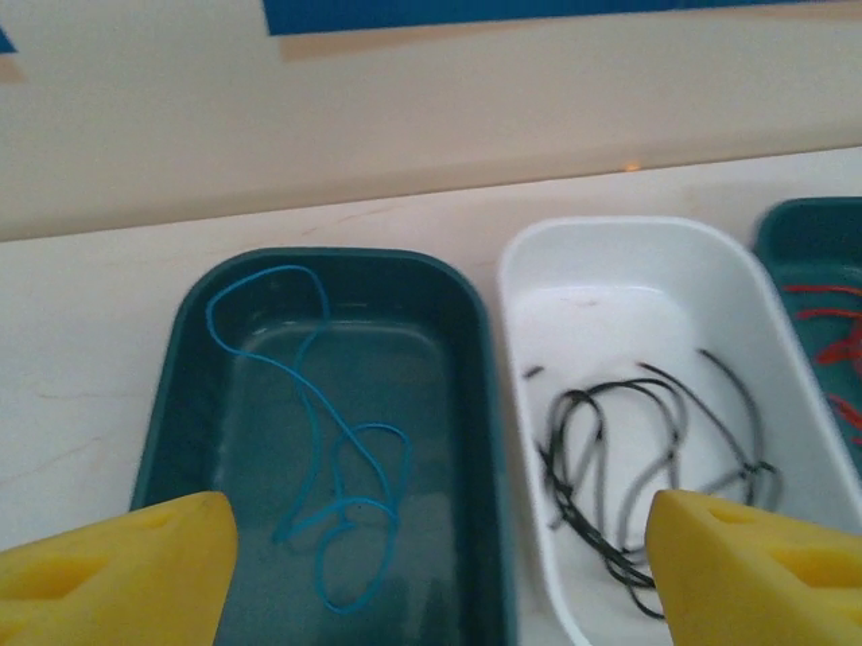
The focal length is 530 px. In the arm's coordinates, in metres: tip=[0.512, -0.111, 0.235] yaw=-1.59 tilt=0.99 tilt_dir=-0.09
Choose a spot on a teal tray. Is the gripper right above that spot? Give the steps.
Teal tray: pixel (162, 404)
Spot straight below the gripper: (401, 597)
Error right in the image: about -0.115 m
Error up in the image: about 0.076 m
Image right, in the arm's axes = (cos(yaw), sin(yaw)) = (cos(-1.59), sin(-1.59)) = (-0.019, -1.000)
Image up, in the arm's axes = (-sin(yaw), cos(yaw)) = (1.000, -0.019)
Move = error right * image right + error up * image up = -0.115 * (-0.019, -1.000) + 0.076 * (1.000, -0.019) = (0.078, 0.114) m
New position = tip + move = (0.512, -0.111) + (0.078, 0.114) = (0.590, 0.003) m
Length of the move = sqrt(0.078^2 + 0.114^2) = 0.138 m
Lined up (within 0.02 m)? 0.138 >= 0.02, so no
